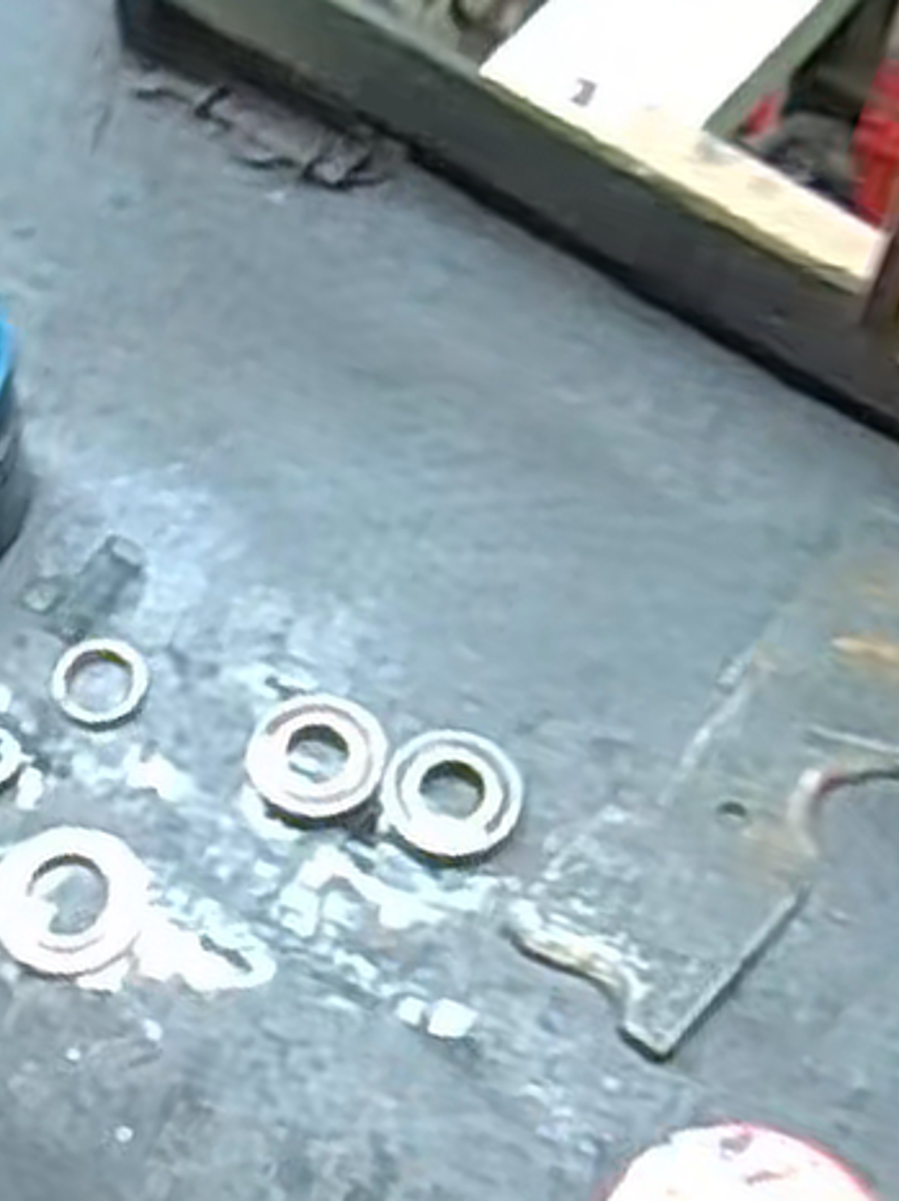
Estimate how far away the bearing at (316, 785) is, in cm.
70.5
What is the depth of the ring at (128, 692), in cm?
72.4
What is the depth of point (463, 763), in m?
0.69
